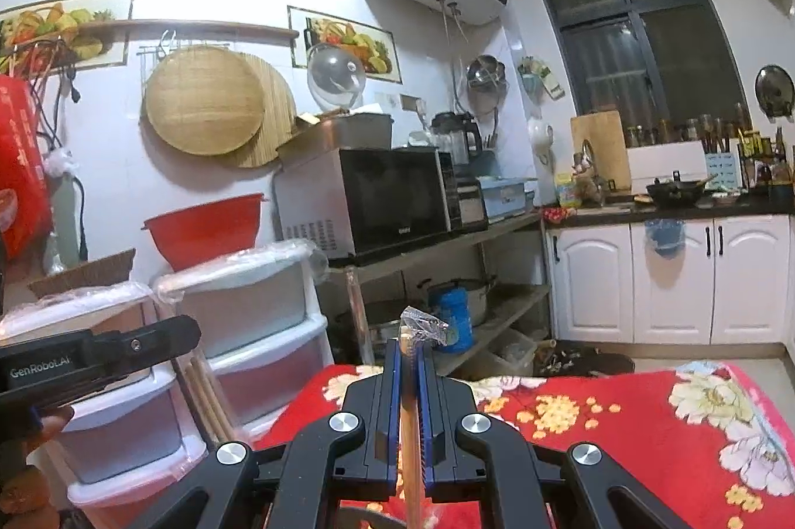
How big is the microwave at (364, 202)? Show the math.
Physical size ≈ 55.8 cm
Opposite edges: (279, 217), (456, 186)
Size in pixels = √((456 - 279)² + (217 - 186)²) = 180 px
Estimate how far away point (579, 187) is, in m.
1.824
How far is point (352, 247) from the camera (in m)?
0.831
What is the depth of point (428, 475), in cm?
6.7
